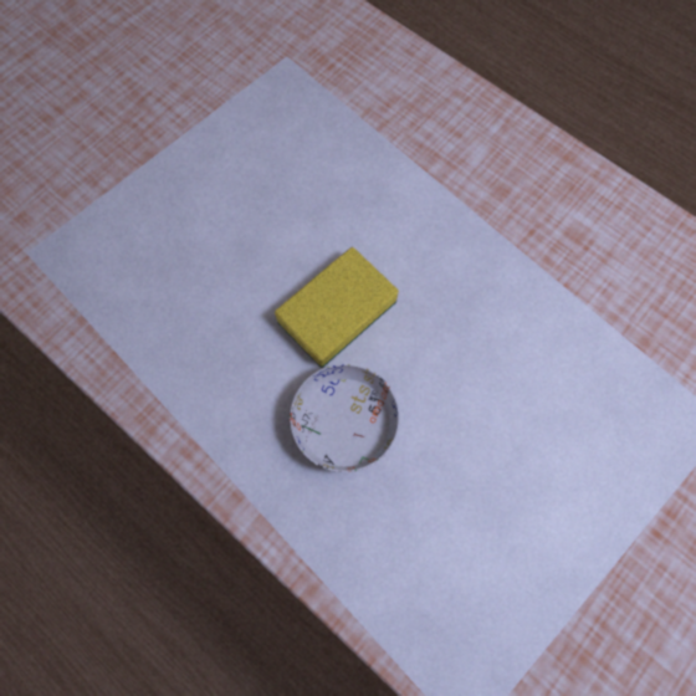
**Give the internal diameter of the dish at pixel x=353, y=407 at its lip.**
9.4 centimeters

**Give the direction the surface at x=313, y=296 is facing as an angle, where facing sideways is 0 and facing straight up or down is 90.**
90°

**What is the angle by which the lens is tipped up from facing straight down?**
18°

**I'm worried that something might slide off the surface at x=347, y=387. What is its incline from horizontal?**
0°

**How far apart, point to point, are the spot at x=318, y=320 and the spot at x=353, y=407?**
8.8 centimeters

